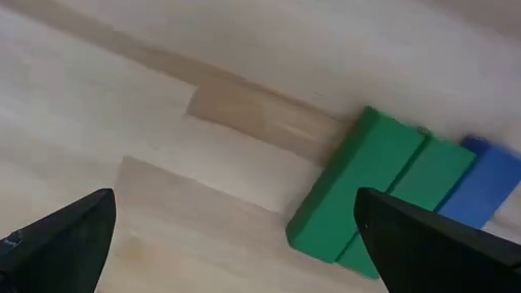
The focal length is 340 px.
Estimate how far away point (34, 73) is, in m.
0.157
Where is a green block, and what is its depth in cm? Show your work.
Pixel: (381, 143)
Endpoints: (306, 252), (396, 121)
Span in pixels = √((396 − 306)² + (252 − 121)²) = 159 px
Physical span ≈ 7.3 cm
Depth = focal length × physical span / span in pixels = 340 × 7.3 / 159 = 15.6 cm
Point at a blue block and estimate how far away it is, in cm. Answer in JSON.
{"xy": [500, 166], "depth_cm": 14.3}
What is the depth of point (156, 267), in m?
0.189
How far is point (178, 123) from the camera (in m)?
0.160
